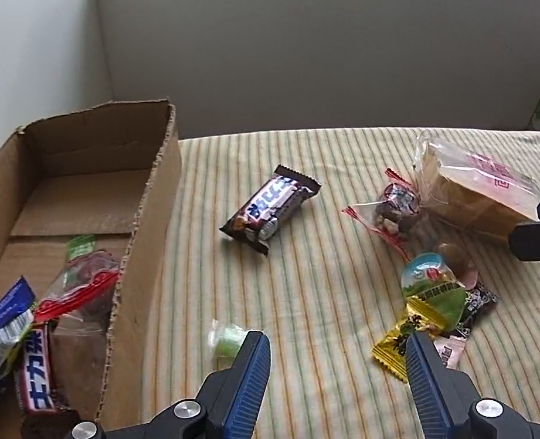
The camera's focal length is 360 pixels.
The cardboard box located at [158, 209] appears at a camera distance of 22.3 centimetres.
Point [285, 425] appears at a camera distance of 16.1 centimetres.
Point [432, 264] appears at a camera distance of 20.9 centimetres.
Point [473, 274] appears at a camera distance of 21.4 centimetres.
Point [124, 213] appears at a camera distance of 26.6 centimetres.
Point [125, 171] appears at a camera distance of 30.4 centimetres.
